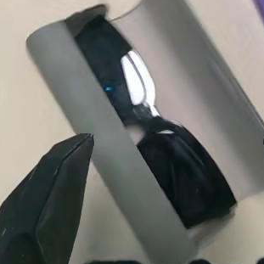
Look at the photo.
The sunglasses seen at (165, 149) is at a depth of 8 inches.
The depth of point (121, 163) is 7 inches.
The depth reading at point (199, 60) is 8 inches.
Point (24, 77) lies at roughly 8 inches from the camera.
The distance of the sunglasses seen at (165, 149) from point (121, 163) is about 1 inch.
